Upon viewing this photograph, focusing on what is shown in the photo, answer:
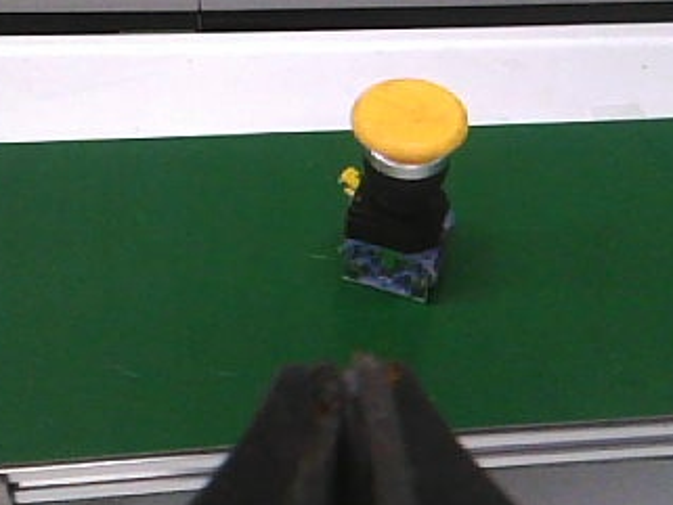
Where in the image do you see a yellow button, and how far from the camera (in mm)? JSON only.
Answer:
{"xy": [407, 189], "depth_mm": 334}

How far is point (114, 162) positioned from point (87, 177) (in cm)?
1.3

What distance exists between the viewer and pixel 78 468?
0.323m

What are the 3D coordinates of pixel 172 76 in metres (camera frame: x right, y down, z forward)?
(-0.089, -0.096, 0.558)

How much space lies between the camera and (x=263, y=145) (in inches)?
16.65

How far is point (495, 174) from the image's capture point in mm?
419

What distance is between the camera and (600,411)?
0.343m

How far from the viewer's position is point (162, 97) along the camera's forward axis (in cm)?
54.5

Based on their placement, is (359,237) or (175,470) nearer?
(175,470)

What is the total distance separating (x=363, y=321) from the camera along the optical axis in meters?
0.363

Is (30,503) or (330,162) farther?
(330,162)

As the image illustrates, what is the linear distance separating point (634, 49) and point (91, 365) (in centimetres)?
39.1

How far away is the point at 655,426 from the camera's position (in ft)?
1.128

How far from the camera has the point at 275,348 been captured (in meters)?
0.353

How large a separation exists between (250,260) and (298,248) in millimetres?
19

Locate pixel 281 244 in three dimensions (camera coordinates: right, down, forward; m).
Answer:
(-0.020, -0.003, 0.386)

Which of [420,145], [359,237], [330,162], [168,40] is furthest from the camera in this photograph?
[168,40]

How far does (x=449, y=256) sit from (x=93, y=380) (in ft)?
0.448
